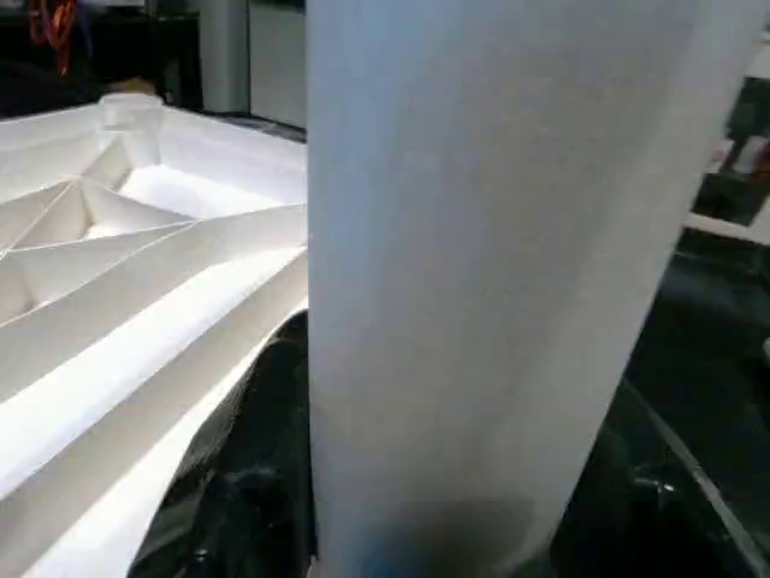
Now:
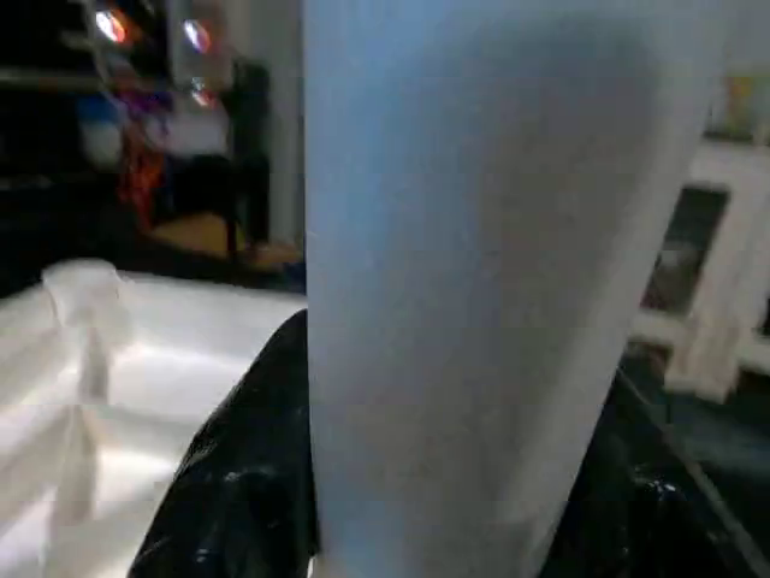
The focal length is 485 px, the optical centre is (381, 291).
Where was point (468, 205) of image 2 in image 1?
out of view
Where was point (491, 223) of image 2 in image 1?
out of view
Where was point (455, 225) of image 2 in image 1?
out of view
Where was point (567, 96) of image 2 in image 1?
out of view
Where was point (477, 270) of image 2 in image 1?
out of view
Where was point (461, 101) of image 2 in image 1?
out of view
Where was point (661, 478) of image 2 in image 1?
on the gripper
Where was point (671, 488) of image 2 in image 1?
on the gripper
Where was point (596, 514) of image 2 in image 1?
on the gripper
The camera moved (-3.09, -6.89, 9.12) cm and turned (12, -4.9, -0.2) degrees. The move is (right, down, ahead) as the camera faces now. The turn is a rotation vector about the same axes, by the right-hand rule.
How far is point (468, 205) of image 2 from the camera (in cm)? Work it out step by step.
In image 1: out of view, so can't triangulate
Depth ≈ 4.9 cm
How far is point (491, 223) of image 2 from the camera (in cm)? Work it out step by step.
In image 1: out of view, so can't triangulate
Depth ≈ 4.9 cm
